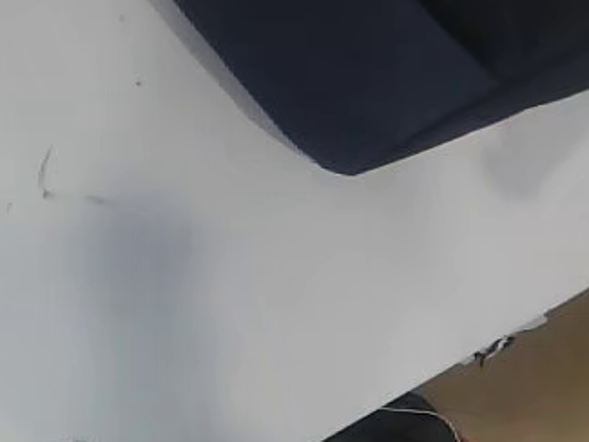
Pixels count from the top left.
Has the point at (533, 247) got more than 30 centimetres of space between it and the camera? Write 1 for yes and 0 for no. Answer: 1
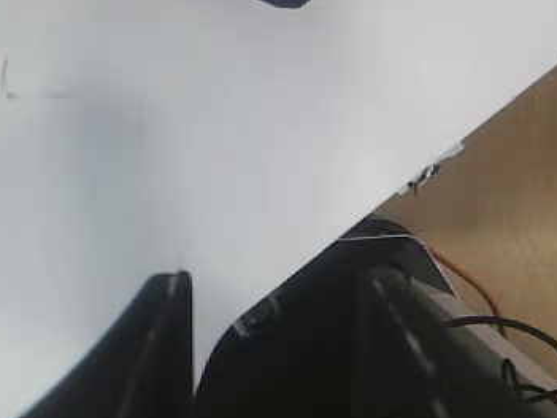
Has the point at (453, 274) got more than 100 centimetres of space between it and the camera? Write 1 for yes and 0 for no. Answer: 1
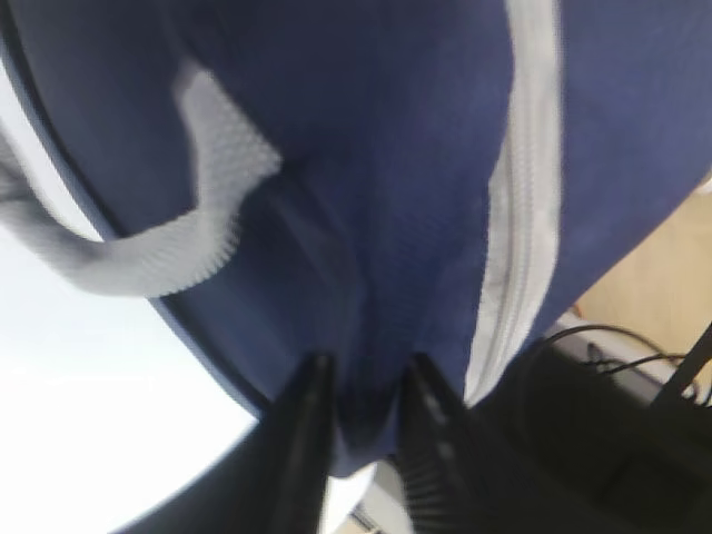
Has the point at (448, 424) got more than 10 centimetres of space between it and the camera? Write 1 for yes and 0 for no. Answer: 0
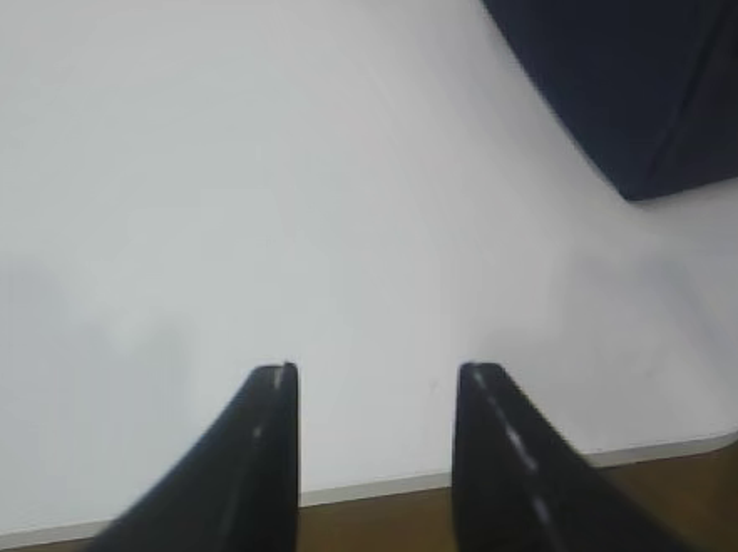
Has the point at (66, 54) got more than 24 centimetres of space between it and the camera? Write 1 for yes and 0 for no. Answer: 1
